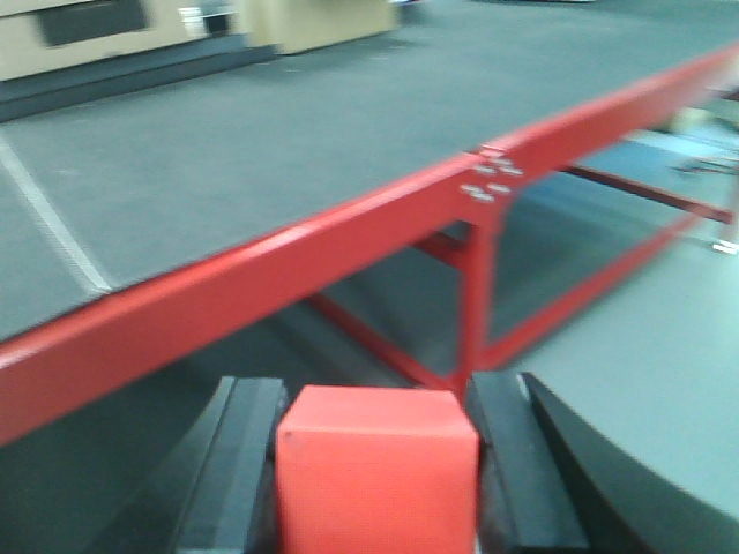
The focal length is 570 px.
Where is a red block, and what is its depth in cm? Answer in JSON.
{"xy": [375, 485], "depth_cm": 9.5}
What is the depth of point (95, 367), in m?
0.618
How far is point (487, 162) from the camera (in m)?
0.925
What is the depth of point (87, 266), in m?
0.693
